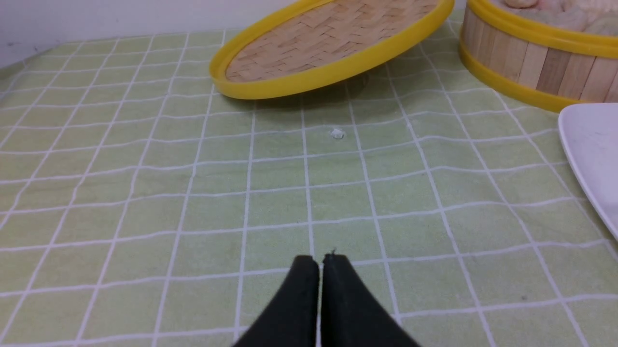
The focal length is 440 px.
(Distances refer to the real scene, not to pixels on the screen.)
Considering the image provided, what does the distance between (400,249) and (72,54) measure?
0.502 meters

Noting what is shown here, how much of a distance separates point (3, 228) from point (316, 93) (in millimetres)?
297

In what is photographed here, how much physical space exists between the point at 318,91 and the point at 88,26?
354 millimetres

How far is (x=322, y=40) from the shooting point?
0.505 metres

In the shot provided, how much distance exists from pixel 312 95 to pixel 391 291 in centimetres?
24.2

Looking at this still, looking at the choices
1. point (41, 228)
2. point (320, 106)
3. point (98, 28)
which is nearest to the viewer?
point (41, 228)

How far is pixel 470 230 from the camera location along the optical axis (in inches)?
11.89

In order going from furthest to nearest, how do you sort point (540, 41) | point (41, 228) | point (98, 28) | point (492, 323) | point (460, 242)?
1. point (98, 28)
2. point (540, 41)
3. point (41, 228)
4. point (460, 242)
5. point (492, 323)

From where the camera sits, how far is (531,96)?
40.4cm

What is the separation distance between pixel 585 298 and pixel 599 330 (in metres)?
0.021

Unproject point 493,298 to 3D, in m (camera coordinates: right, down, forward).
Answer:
(0.109, 0.072, 0.263)

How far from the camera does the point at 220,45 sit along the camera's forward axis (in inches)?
21.85

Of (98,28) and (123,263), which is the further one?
(98,28)

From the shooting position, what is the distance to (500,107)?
40.9cm

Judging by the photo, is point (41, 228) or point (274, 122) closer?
point (41, 228)

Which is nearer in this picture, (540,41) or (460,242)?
(460,242)

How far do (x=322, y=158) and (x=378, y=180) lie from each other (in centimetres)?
5.4

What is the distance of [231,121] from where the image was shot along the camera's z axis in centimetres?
42.5

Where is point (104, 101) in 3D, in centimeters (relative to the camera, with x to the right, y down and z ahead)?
(-22.2, -8.3, 46.9)

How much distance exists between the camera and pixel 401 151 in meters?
0.370

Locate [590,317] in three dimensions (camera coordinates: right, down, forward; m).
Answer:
(0.159, 0.079, 0.249)

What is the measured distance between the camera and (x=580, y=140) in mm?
344

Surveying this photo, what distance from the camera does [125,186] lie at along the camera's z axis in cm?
36.4
